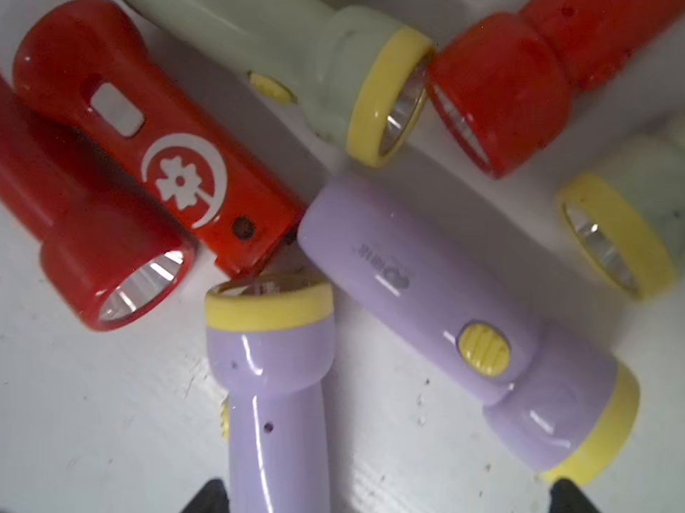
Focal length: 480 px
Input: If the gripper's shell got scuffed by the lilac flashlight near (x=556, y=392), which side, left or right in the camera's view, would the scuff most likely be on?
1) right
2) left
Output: 1)
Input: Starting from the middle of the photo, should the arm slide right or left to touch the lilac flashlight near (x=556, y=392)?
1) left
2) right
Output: 2)
